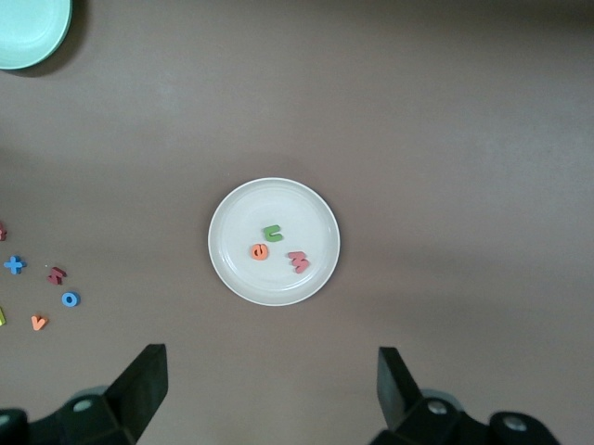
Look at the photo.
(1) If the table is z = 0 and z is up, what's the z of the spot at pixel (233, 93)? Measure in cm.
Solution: 0.0
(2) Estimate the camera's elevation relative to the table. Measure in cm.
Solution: 55.2
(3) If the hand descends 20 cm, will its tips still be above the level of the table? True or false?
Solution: True
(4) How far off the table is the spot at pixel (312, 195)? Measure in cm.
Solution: 1.9
